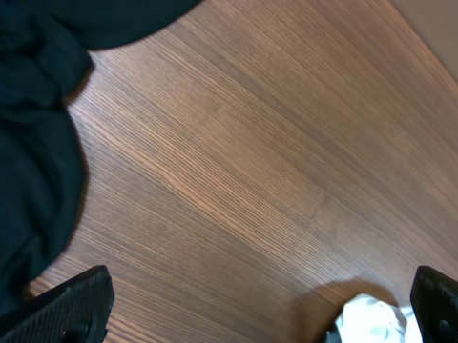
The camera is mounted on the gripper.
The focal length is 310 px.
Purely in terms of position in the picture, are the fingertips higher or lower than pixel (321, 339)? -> In the picture, the fingertips appear higher than pixel (321, 339).
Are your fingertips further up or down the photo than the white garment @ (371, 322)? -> In the photo, the fingertips appear further up.
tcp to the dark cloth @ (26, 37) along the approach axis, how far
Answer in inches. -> 7 in more.
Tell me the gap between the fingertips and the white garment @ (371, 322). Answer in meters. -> 0.35 m from the fingertips.
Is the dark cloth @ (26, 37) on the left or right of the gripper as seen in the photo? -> From what I can see, left.
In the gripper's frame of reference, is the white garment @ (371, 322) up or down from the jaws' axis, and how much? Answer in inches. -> Go 10 in down.
